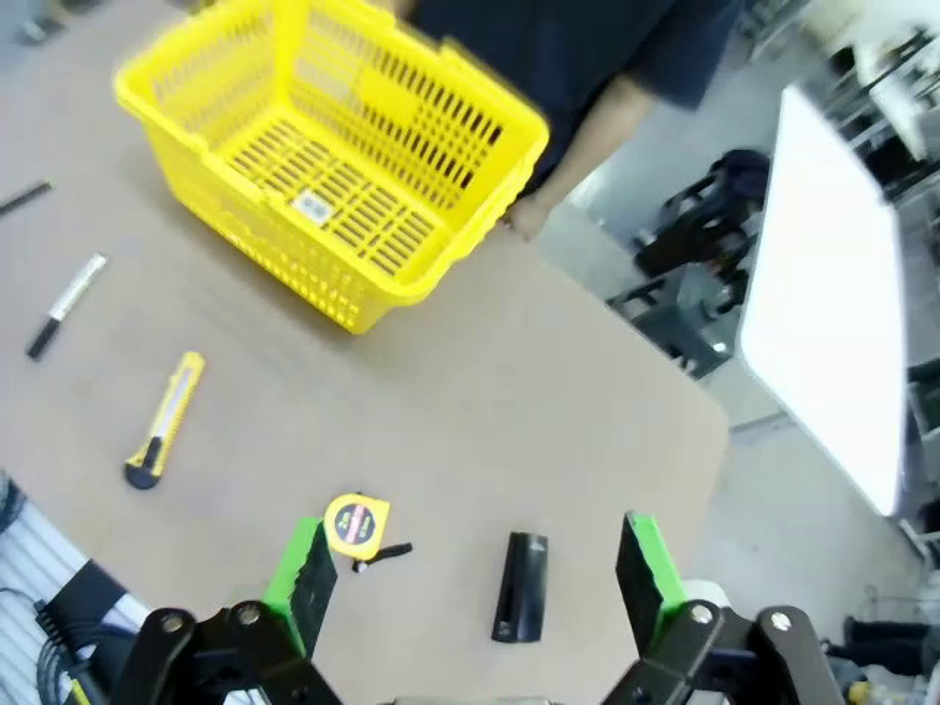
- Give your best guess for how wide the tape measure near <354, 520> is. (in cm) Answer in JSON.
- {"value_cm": 5.6}
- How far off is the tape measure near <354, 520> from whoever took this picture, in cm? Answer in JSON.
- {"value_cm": 48.3}
